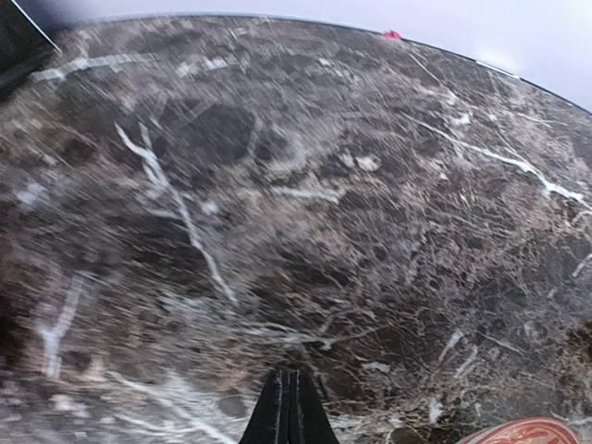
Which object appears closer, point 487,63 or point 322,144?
point 322,144

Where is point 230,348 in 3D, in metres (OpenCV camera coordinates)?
(-0.031, 0.068, 0.161)

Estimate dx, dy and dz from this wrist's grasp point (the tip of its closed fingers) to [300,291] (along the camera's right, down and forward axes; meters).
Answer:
(0.007, -0.013, 0.081)

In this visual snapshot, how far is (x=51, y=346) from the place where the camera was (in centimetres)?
15.4

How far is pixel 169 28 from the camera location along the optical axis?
0.28 metres

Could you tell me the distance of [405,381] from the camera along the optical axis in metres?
0.15

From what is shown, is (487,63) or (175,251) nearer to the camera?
(175,251)

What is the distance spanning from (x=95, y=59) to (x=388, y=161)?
1.002ft

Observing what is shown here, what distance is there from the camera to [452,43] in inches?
11.43

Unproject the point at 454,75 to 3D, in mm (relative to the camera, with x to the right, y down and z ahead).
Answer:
(163, -143, 257)

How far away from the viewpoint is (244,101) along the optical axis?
0.23 m

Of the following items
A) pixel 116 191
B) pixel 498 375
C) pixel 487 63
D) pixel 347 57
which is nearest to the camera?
pixel 498 375

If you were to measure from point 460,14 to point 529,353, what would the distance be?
327 millimetres

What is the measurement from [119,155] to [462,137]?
0.27 meters

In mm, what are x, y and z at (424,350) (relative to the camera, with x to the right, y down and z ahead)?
(79, 73, 161)

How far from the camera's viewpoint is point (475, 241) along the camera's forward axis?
0.19 m

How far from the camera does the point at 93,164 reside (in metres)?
0.21

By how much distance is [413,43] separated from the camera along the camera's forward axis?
0.28m

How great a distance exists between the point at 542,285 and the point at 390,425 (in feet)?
0.48

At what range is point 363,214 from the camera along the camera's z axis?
19.5 centimetres

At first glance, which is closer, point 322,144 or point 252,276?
point 252,276

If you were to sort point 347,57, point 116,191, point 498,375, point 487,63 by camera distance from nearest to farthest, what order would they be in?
point 498,375 → point 116,191 → point 347,57 → point 487,63

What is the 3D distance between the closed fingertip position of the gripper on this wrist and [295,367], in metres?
0.07

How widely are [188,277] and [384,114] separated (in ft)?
0.60

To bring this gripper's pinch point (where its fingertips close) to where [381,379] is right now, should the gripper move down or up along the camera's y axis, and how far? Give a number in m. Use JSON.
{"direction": "down", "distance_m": 0.035}

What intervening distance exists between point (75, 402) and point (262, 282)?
14.2 cm

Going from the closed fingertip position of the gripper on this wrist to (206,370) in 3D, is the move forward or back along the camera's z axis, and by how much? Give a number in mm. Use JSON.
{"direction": "forward", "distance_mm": 62}
